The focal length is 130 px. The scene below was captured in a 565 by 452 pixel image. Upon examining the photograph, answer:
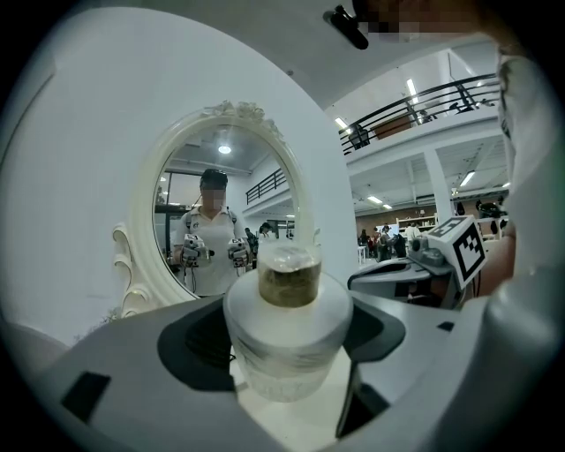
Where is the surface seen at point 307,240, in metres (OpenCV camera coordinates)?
(0.089, 0.053, 0.484)

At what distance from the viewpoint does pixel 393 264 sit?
16.9cm

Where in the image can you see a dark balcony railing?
(424,97)

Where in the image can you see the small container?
(288, 309)

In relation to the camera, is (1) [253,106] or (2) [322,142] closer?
(1) [253,106]

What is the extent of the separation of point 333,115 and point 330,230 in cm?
462.1

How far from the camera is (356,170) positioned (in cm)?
238.4

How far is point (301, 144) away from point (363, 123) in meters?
3.260

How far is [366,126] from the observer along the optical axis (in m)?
2.256

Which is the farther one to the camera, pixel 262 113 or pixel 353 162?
pixel 353 162

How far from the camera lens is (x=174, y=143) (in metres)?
0.242

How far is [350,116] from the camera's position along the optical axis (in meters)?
3.276

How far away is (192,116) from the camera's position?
25.7cm

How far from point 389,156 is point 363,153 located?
507 millimetres

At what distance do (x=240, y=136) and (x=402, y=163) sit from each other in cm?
290.4

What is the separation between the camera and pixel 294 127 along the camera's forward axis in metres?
0.529

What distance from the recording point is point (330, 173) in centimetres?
68.4

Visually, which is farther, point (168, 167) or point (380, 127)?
point (380, 127)

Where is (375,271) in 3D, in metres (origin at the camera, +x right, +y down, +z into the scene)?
(0.136, 0.067, 0.168)
